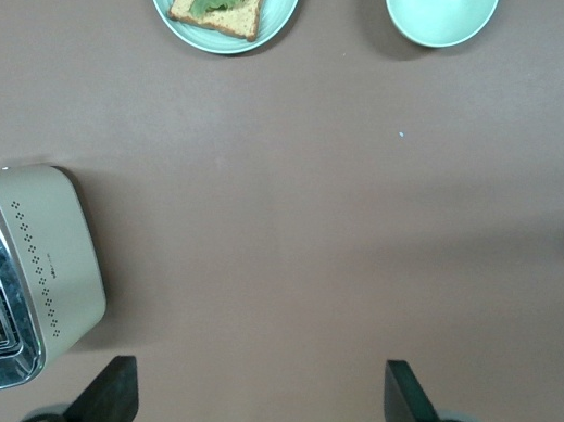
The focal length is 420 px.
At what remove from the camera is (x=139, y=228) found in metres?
0.627

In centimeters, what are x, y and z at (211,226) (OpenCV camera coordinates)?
(-10.4, 2.3, 62.0)

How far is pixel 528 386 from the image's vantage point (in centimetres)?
63.1

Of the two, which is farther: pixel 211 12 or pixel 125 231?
pixel 125 231

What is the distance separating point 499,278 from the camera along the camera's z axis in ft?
1.991

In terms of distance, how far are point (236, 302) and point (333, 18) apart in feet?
1.391

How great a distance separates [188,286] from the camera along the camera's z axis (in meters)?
0.638

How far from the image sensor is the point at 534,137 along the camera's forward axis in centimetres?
57.3

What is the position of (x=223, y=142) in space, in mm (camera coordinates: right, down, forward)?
(-83, -96, 600)

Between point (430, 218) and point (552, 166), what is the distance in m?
0.180

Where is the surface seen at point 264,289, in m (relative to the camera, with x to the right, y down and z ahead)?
(-0.026, 0.118, 0.631)

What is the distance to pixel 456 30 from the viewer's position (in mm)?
530

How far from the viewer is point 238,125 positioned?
0.595 meters

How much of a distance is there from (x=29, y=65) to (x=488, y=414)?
2.818ft

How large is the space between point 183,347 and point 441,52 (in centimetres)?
57.1

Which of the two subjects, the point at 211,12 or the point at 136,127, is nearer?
the point at 211,12

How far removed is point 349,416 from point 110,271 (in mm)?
437

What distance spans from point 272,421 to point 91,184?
0.462 m

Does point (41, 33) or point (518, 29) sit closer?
point (518, 29)

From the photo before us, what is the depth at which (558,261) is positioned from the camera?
59.8 cm

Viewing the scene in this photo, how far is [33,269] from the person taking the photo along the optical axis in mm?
480
